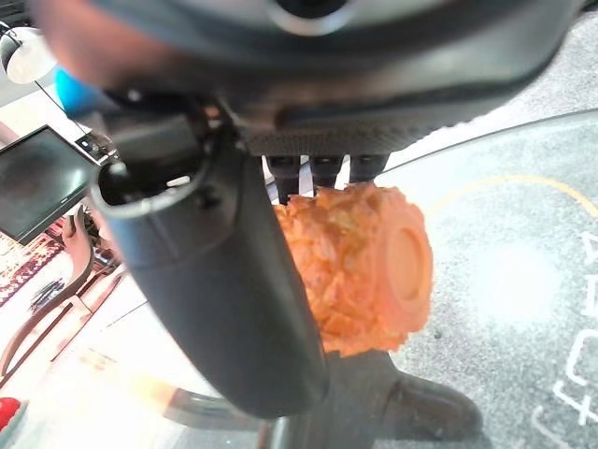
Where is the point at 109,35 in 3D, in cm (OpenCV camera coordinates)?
(-2.6, -2.7, 3.9)

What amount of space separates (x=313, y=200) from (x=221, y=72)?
0.216 feet

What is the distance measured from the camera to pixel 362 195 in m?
0.10

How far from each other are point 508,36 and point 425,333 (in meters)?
0.11

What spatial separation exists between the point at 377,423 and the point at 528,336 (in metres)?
0.07

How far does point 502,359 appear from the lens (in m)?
0.10

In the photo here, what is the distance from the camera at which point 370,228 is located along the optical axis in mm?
95

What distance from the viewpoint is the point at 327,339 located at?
0.09 meters

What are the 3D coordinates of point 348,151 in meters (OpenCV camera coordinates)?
(0.013, -0.021, 0.071)

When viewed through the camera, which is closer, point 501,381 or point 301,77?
point 301,77

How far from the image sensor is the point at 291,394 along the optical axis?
0.07m

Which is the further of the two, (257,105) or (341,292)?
(341,292)

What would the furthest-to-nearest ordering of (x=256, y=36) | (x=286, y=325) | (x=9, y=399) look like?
1. (x=9, y=399)
2. (x=286, y=325)
3. (x=256, y=36)

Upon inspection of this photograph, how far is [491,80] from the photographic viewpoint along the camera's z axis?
0.05m

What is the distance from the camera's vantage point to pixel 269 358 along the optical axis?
0.06 meters

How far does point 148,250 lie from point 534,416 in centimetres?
11.4

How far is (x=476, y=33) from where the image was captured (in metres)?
0.04

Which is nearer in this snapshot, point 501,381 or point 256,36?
point 256,36

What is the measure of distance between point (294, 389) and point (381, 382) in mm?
83

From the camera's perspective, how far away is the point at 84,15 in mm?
37

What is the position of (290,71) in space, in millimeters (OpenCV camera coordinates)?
(-1, -25, 44)

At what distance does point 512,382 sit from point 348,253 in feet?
0.22

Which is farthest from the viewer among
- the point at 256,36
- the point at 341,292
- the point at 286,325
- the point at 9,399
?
the point at 9,399
